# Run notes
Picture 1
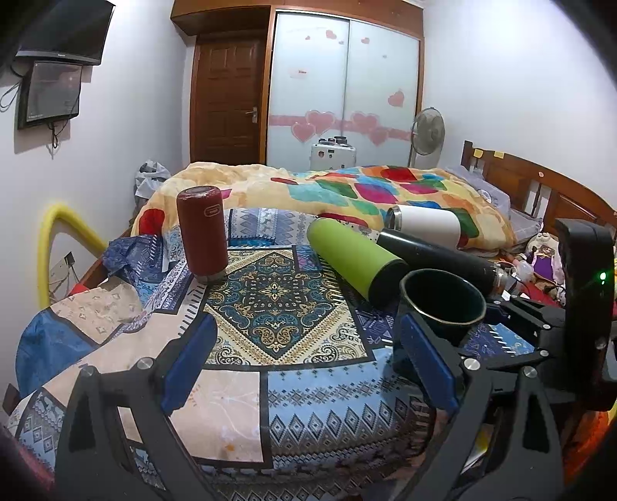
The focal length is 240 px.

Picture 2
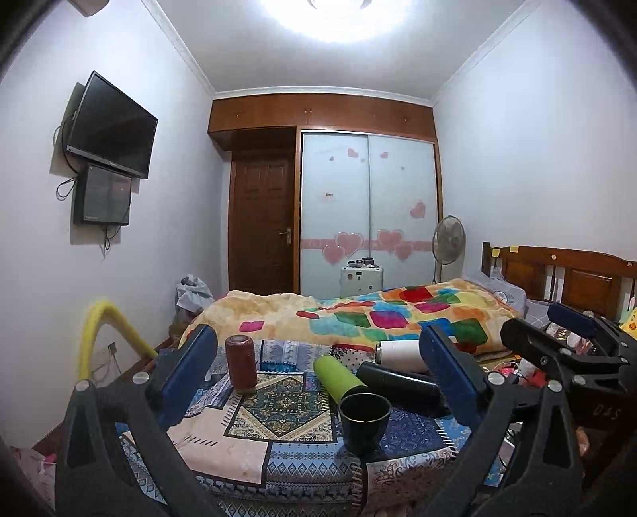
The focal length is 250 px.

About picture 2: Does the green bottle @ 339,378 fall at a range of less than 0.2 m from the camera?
No.
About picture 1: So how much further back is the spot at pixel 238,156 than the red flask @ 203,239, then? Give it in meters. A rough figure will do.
2.25 m.
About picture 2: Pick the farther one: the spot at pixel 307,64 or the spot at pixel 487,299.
The spot at pixel 307,64.
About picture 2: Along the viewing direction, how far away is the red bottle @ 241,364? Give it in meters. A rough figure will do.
0.43 m.
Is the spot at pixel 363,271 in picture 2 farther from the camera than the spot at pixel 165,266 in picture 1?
Yes.
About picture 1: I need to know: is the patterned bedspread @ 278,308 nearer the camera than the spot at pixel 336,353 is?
No.
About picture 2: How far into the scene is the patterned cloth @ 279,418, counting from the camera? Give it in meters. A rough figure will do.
0.37 m.
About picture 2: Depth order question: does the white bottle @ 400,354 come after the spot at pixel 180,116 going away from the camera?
No.
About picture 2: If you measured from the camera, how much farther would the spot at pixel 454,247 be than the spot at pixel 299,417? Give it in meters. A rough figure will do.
1.52 m.
